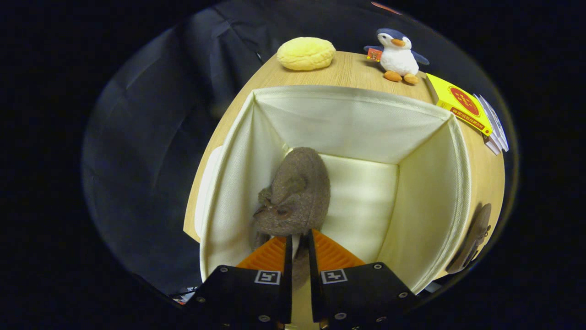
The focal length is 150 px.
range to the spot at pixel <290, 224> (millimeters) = 136
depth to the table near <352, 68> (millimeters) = 321
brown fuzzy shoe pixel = <295, 197>
